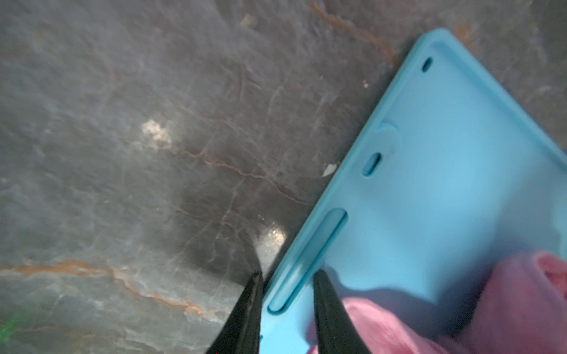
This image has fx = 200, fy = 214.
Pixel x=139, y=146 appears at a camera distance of 0.06 m.
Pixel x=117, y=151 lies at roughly 0.06 m from the camera.
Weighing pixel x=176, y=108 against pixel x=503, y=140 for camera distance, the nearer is pixel x=176, y=108.
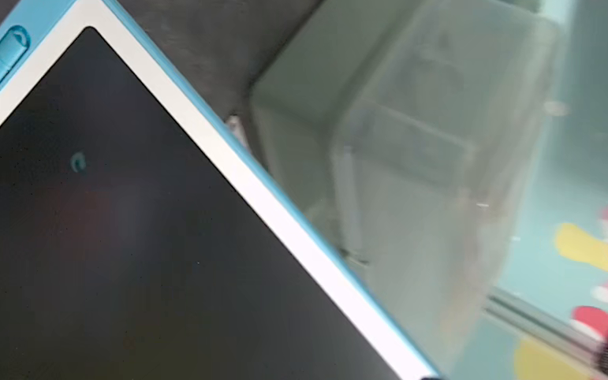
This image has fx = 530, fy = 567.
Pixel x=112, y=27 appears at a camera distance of 0.18 m.
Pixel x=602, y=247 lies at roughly 0.74 m from the camera.
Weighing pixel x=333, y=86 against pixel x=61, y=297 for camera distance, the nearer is pixel x=61, y=297.
